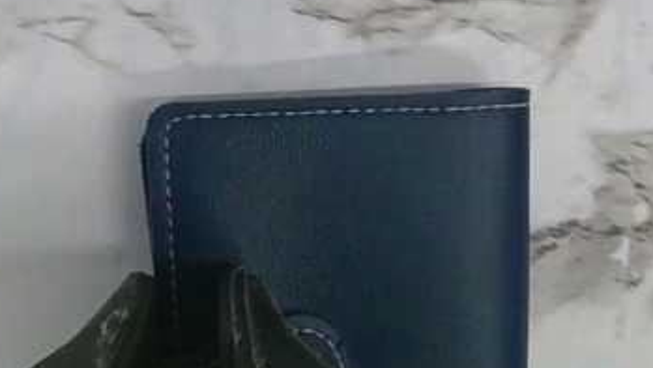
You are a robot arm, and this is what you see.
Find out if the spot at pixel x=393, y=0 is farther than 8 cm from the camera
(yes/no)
yes
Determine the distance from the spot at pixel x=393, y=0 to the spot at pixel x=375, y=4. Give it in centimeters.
0.4 cm
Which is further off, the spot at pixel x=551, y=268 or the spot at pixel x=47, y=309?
the spot at pixel x=551, y=268
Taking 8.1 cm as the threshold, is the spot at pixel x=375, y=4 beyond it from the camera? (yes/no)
yes
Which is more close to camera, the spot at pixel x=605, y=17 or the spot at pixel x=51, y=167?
the spot at pixel x=51, y=167
